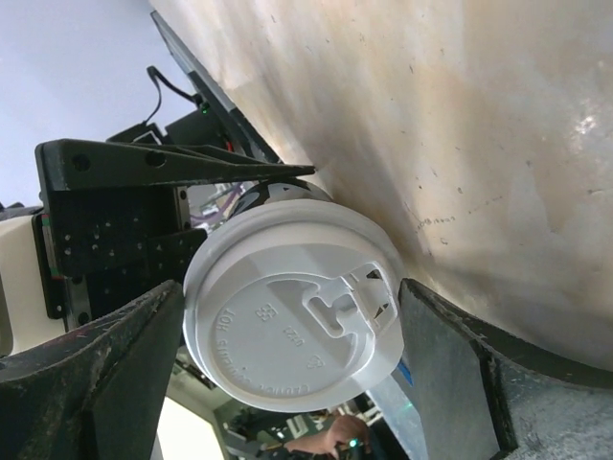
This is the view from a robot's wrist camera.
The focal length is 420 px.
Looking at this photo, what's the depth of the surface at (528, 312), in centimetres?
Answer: The depth of the surface at (528, 312) is 10.3 centimetres.
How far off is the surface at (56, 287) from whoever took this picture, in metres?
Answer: The distance from the camera to the surface at (56, 287) is 0.199 metres.
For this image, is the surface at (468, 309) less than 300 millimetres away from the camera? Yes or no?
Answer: yes
